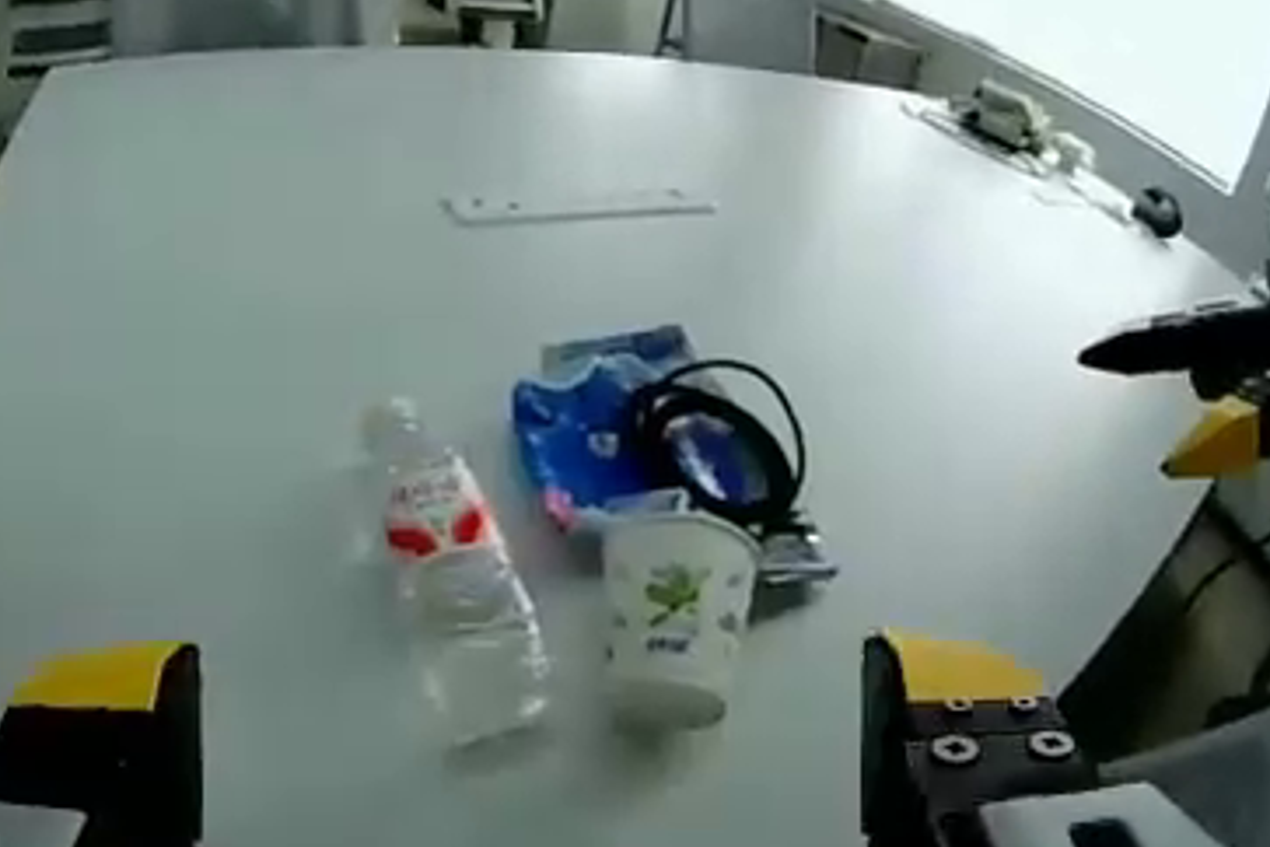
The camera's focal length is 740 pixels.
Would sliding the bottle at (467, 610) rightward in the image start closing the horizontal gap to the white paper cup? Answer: yes
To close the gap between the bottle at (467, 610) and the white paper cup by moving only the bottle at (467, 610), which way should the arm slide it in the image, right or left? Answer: right
